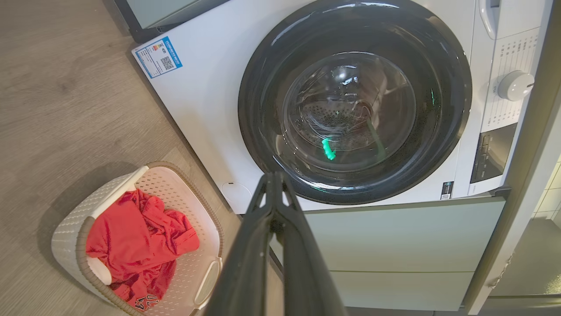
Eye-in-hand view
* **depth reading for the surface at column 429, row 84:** 39 centimetres
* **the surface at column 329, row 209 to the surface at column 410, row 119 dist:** 38 centimetres
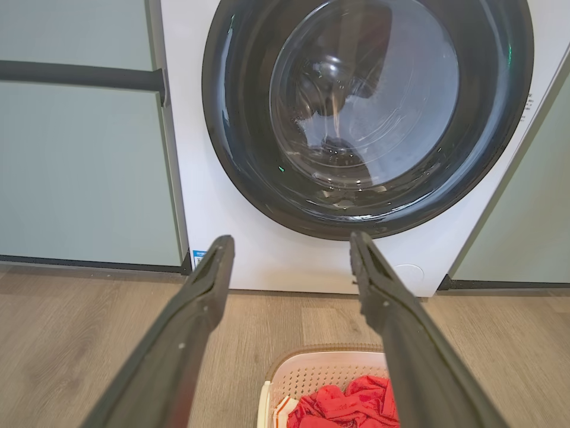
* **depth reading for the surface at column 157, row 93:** 45 centimetres
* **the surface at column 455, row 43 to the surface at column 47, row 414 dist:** 88 centimetres
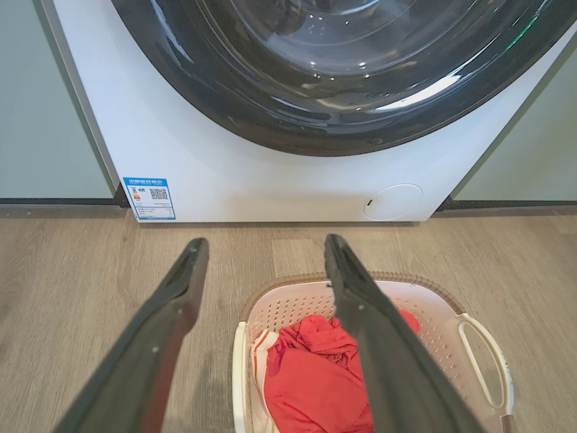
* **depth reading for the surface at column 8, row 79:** 32 centimetres
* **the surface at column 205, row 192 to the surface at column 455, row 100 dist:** 39 centimetres
